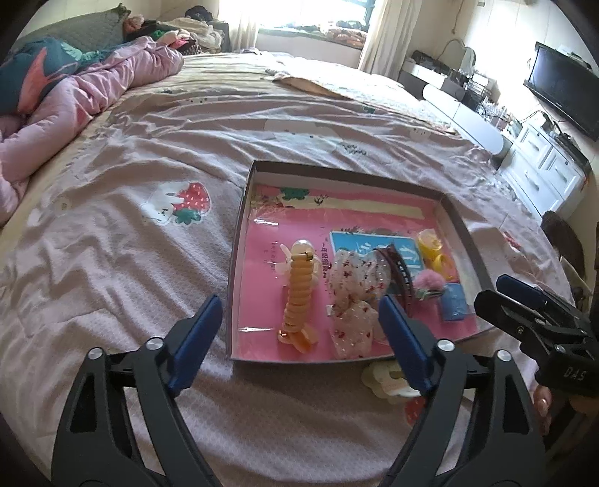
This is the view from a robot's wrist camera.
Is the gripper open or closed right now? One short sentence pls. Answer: The gripper is open.
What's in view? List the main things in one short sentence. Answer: There's a bed with a patterned sheet, a shallow pink-bottomed box of hair accessories, a pink quilt, curtains, a white drawer unit and a wall-mounted TV.
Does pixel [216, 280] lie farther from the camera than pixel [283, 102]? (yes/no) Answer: no
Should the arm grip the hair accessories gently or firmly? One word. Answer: Gently
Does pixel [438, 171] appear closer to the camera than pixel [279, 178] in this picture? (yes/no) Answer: no
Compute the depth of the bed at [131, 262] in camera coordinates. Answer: ~19.2 cm
